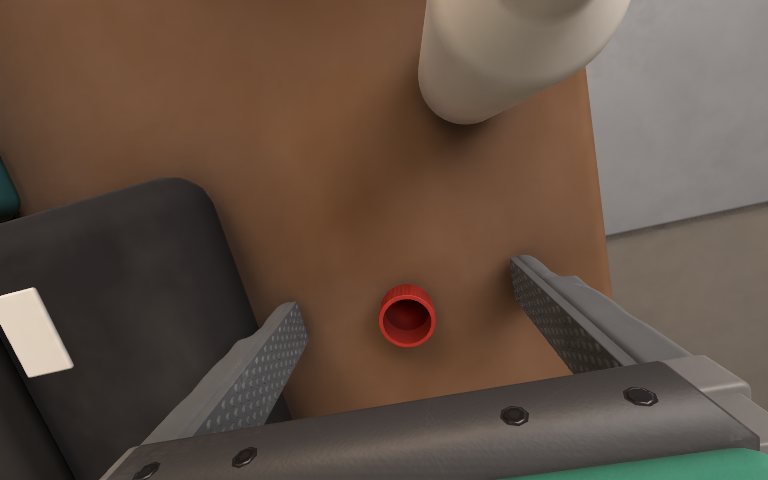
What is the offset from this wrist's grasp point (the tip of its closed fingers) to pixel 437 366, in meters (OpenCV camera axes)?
(0.019, 0.038, 0.010)

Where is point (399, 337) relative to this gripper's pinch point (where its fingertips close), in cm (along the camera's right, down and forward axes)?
(-0.3, 1.8, -0.5)

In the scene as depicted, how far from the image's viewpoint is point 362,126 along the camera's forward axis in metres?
0.167

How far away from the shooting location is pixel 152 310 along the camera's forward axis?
0.157 m

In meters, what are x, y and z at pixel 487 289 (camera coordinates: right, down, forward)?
(0.053, 0.026, 0.181)

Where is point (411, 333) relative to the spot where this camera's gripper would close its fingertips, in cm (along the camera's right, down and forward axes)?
(0.4, 1.7, 0.0)

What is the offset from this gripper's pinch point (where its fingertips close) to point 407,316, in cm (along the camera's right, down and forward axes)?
(0.2, 0.8, 0.2)

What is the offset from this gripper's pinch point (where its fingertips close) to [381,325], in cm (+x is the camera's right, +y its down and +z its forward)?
(-1.2, 1.0, -1.1)

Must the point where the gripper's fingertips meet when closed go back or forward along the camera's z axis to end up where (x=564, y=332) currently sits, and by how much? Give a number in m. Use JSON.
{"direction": "back", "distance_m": 0.067}

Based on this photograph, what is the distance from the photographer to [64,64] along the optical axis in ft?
0.555

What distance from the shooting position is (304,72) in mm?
163

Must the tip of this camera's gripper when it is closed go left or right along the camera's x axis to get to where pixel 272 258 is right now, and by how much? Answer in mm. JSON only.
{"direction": "left", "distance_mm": 69}

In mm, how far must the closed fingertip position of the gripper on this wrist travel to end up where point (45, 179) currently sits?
198

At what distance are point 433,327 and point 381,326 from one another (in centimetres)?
2.5

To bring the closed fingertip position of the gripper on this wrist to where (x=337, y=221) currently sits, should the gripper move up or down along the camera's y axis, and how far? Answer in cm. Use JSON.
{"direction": "up", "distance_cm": 4.1}

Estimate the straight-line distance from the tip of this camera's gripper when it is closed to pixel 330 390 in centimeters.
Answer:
7.0

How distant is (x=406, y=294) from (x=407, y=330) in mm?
29

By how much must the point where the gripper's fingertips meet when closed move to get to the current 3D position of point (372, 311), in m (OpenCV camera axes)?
(-0.017, 0.006, 0.005)

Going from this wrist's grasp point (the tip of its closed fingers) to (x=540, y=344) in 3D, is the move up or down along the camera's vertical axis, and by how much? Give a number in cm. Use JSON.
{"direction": "down", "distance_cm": 2.3}

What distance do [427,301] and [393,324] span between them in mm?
28
